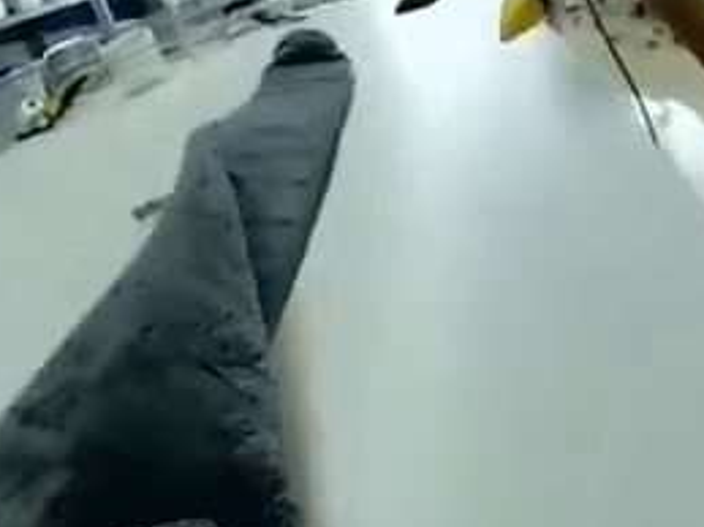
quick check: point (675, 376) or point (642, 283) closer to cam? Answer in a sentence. I'd say point (675, 376).
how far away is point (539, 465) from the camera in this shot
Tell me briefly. Approximately 0.163 meters.
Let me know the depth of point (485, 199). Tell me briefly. About 0.326 meters from the camera.
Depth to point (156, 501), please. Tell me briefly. Approximately 0.153 meters.
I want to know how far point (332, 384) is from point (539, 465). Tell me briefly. Roughly 0.091 meters.
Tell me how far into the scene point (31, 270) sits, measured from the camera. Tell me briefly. About 0.485 meters from the camera.
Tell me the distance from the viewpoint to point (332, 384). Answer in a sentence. The depth is 0.223 meters.
